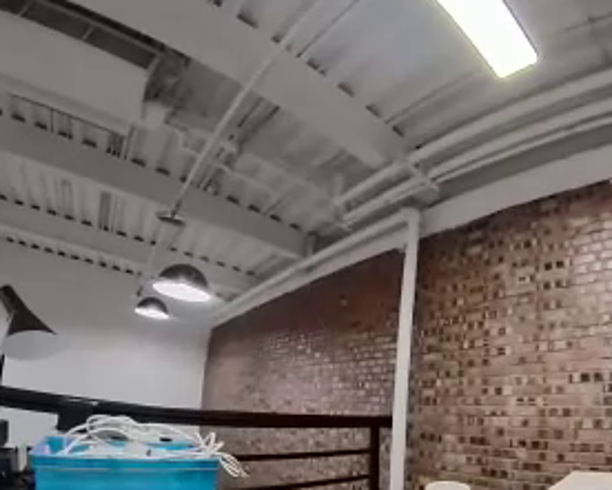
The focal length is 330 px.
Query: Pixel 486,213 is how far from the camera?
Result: Around 206 centimeters.
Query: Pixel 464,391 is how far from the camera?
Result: Around 165 centimeters.
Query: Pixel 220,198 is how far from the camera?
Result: Around 358 centimeters.
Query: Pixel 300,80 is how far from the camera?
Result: Around 207 centimeters.
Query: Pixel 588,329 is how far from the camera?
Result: Around 120 centimeters.
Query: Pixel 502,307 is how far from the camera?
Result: Around 168 centimeters.
